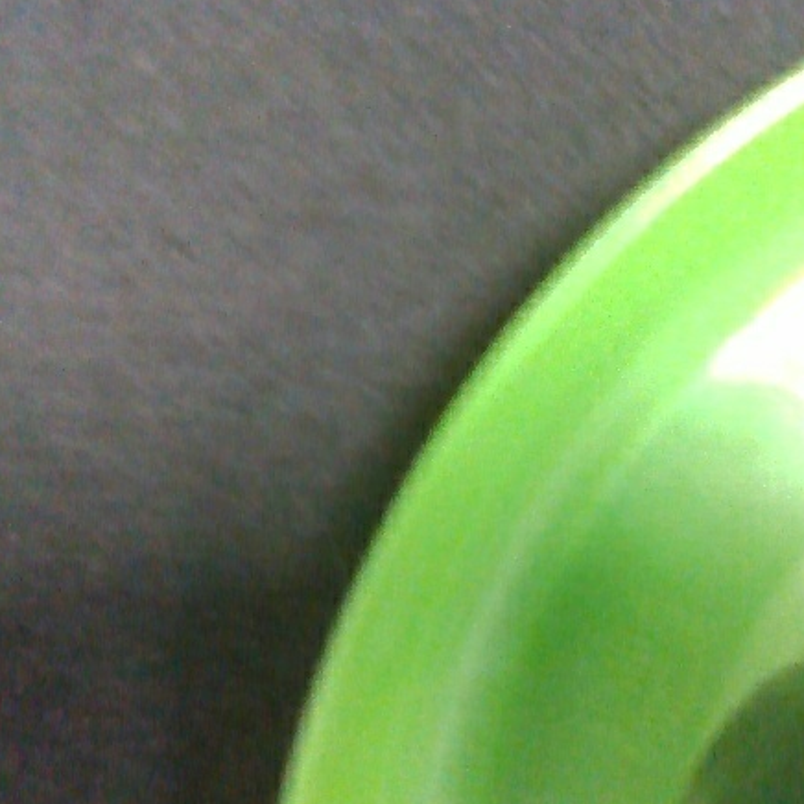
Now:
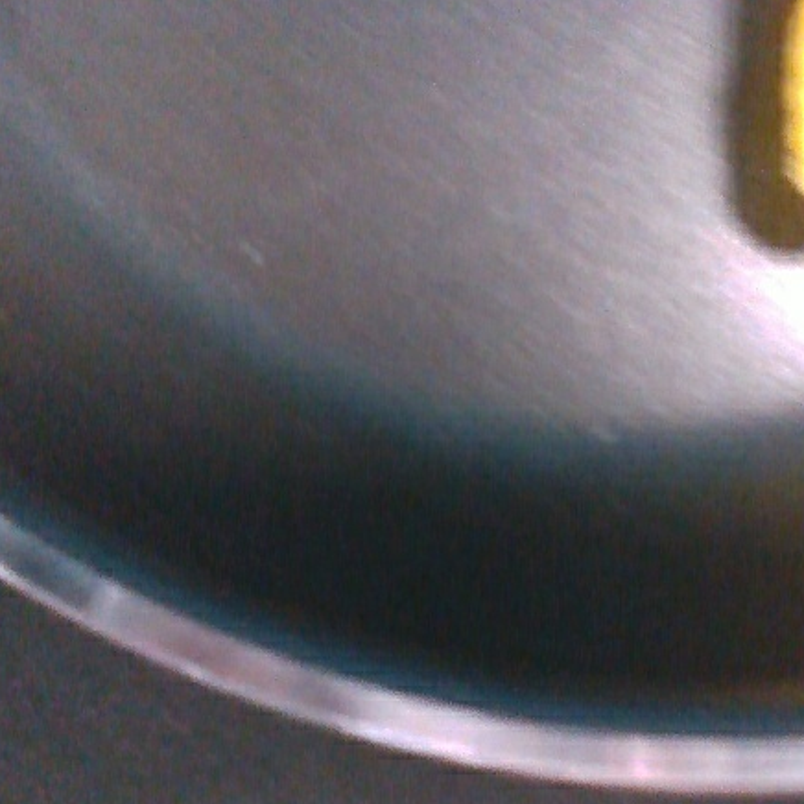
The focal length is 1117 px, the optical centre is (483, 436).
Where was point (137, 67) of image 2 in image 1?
out of view
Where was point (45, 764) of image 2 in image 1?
out of view
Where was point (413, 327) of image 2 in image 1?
out of view
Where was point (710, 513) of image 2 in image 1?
out of view
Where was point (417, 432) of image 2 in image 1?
out of view
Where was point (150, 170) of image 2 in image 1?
out of view
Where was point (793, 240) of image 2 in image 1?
out of view
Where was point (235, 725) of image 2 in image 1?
out of view
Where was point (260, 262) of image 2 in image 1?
out of view
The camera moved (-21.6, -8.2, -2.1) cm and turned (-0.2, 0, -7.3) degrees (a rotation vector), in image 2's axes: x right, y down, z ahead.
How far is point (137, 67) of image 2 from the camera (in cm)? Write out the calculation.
Match in image 1: out of view, so can't triangulate
Estimated depth ≈ 13.6 cm
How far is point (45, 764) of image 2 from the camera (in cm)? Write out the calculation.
Match in image 1: out of view, so can't triangulate
Estimated depth ≈ 13.9 cm
